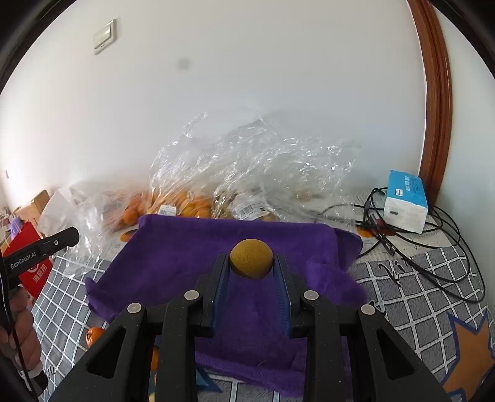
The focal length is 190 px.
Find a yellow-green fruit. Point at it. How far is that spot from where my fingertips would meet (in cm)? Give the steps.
Where the fingertips would meet: pixel (252, 263), depth ≈ 12.9 cm
Yellow-green fruit: pixel (251, 258), depth ≈ 11.6 cm
Forward = object depth - fingertip depth = 11.6 - 12.9 = -1.3 cm
Right of the fingertips ≈ -0.1 cm
Down from the fingertips ≈ -0.7 cm
Distance = sqrt(forward^2 + right^2 + down^2) = sqrt((-1.3)^2 + (-0.1)^2 + (-0.7)^2) = 1.5 cm
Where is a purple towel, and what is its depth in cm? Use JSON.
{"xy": [164, 258], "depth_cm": 28.9}
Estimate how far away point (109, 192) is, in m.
0.399
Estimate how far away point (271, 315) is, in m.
0.195
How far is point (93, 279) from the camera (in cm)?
25.3
